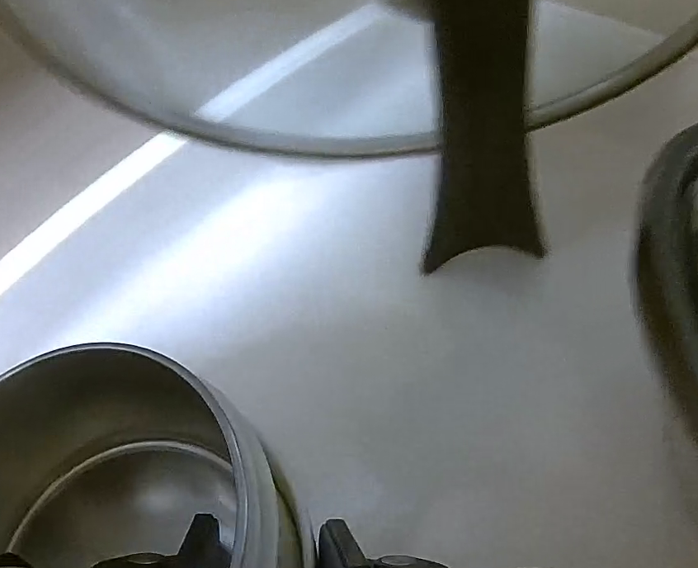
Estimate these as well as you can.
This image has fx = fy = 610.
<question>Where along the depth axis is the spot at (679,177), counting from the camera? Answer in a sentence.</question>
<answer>The spot at (679,177) has a depth from the camera of 181 mm.</answer>
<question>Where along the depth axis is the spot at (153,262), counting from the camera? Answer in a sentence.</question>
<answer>The spot at (153,262) has a depth from the camera of 310 mm.</answer>
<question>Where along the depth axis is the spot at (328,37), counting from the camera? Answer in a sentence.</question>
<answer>The spot at (328,37) has a depth from the camera of 352 mm.</answer>
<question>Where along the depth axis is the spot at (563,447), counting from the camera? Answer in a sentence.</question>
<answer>The spot at (563,447) has a depth from the camera of 219 mm.</answer>
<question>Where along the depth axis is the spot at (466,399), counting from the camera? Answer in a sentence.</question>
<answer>The spot at (466,399) has a depth from the camera of 240 mm.</answer>
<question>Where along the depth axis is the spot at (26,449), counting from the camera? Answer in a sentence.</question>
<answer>The spot at (26,449) has a depth from the camera of 153 mm.</answer>
